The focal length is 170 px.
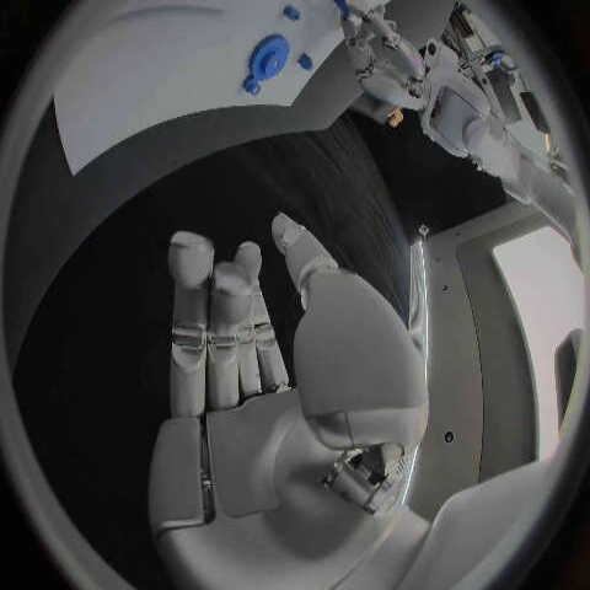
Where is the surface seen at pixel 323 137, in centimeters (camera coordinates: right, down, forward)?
(28.9, -109.9, 118.7)

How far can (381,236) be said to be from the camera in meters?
1.590

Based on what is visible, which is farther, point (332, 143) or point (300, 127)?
point (332, 143)

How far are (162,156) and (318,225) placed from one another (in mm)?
882

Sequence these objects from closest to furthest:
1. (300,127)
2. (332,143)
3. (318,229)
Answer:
(300,127)
(318,229)
(332,143)

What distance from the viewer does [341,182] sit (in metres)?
1.218

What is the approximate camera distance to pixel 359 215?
1319mm

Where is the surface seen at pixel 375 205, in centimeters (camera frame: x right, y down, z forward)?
(95.8, -80.2, 163.6)

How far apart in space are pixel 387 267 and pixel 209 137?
1.788 meters

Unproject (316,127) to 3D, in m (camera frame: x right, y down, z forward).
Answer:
(0.093, -0.484, 0.481)

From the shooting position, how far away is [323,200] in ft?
3.350

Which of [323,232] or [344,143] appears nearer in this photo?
[323,232]

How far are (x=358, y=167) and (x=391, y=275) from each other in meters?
1.015

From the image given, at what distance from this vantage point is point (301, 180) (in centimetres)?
91.2

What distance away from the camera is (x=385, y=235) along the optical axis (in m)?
1.670

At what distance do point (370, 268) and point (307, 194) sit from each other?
2.431 feet

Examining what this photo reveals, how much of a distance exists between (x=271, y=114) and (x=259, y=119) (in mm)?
30

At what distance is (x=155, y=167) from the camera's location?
0.522 feet

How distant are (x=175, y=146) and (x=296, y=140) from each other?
104.7 centimetres

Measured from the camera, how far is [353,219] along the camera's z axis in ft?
4.069

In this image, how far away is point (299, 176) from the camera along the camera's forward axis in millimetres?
902

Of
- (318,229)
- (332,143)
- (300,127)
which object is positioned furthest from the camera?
(332,143)
